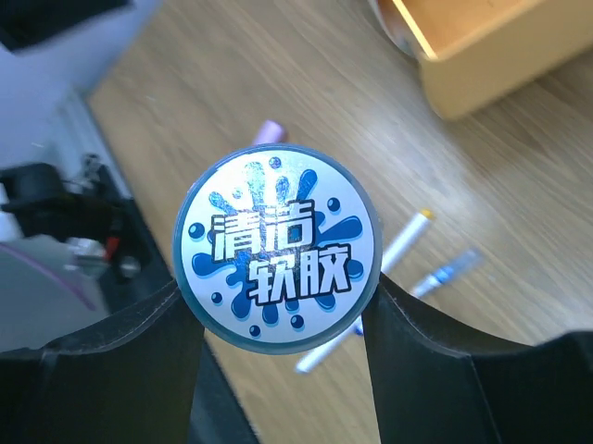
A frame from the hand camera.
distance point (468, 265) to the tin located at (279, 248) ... 0.265 m
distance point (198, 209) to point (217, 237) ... 0.010 m
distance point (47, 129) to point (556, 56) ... 0.784 m
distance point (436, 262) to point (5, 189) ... 0.475 m
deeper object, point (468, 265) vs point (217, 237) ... point (468, 265)
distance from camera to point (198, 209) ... 0.105 m
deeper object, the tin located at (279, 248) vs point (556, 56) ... point (556, 56)
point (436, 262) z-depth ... 0.335 m
